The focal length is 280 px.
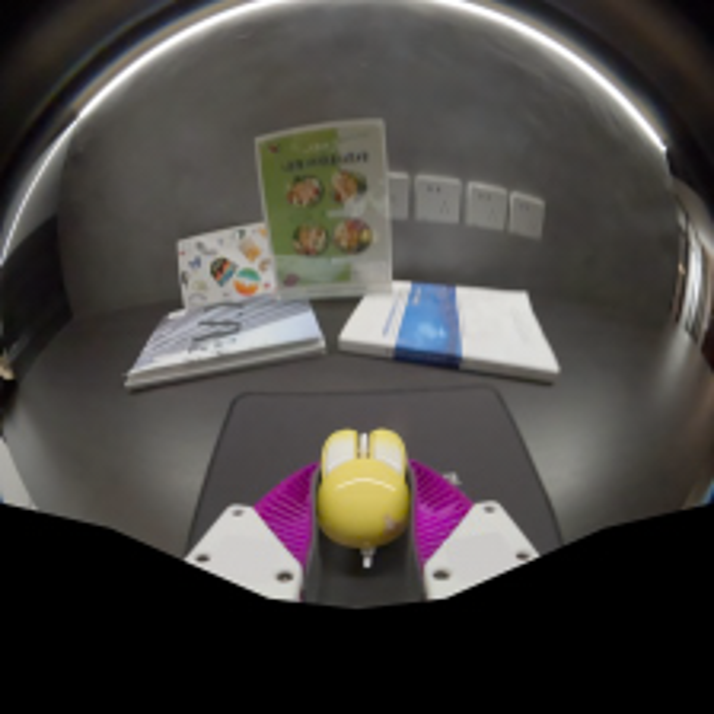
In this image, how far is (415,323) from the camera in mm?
387

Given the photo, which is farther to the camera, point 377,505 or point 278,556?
point 377,505

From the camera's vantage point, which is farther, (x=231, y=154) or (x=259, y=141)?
(x=231, y=154)

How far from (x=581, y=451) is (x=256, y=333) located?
455 millimetres

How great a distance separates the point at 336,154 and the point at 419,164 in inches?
6.59

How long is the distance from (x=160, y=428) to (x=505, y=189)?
0.696m

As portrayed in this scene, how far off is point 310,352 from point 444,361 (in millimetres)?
171

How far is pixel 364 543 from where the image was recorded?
0.117 m

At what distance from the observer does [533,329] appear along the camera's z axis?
374 millimetres

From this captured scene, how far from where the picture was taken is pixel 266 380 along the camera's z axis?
325 mm

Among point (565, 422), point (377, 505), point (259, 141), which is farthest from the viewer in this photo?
point (259, 141)

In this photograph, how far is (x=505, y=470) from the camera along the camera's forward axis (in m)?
0.209

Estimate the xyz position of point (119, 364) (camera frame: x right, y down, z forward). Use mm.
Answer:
(-414, 15, 348)

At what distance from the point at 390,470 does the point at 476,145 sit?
574mm

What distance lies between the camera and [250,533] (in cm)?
7.8

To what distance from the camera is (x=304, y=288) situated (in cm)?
49.3

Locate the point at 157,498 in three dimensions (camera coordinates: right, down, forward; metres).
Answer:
(-0.184, 0.132, 0.179)

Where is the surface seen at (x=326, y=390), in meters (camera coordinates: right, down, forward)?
(-0.034, 0.038, 0.310)

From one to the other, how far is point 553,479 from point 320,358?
0.309m

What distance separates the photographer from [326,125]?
32.4 cm

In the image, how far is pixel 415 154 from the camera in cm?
41.1

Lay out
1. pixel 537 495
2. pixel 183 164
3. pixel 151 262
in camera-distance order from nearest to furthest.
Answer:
pixel 537 495 → pixel 183 164 → pixel 151 262
